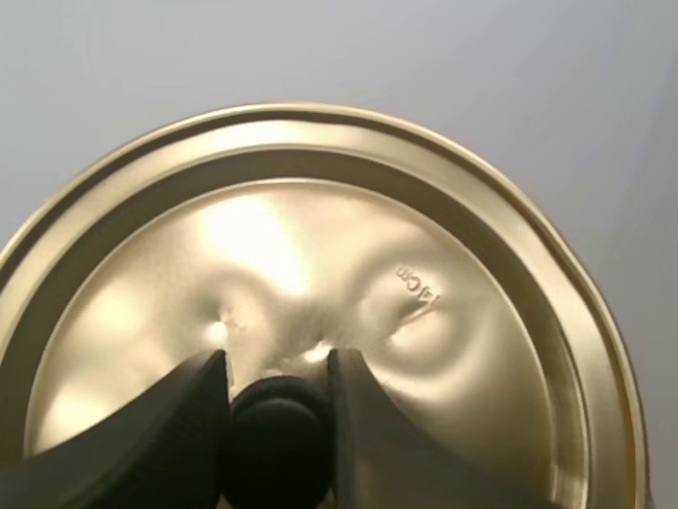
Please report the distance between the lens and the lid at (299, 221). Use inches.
5.9 inches.
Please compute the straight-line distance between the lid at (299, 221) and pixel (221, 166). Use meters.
0.026 meters.
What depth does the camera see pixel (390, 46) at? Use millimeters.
429 millimeters.
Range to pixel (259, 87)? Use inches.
16.8 inches.
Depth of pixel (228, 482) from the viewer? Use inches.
4.5 inches.
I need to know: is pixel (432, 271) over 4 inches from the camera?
Yes.
